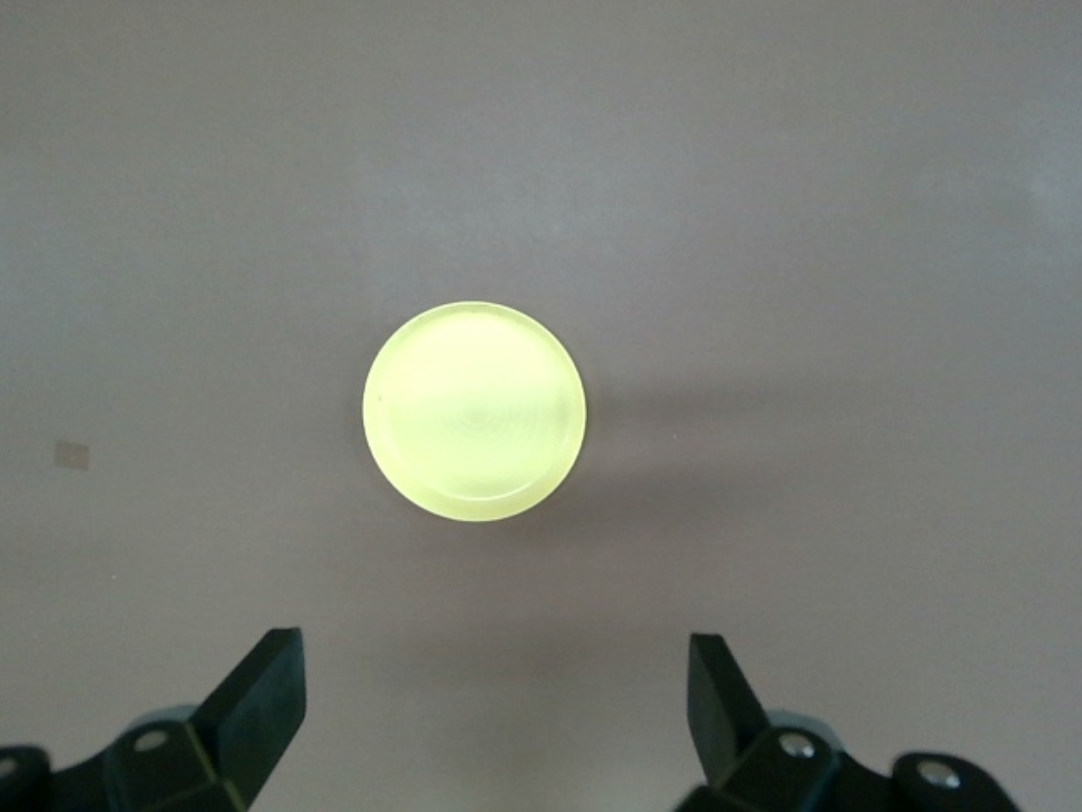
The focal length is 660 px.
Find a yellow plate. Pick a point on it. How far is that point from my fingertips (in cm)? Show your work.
Where the fingertips would meet: pixel (502, 647), depth: about 16.4 cm
Yellow plate: pixel (475, 398), depth: about 55.5 cm
Ahead = object depth - fingertip depth = 55.5 - 16.4 = 39.1 cm
Right of the fingertips: about -4.8 cm
Down from the fingertips: about -6.8 cm
Distance = sqrt(ahead^2 + right^2 + down^2) = sqrt(39.1^2 + (-4.8)^2 + (-6.8)^2) = 40.0 cm
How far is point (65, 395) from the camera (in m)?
0.563
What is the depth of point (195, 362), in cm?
55.7
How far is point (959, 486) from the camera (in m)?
0.565
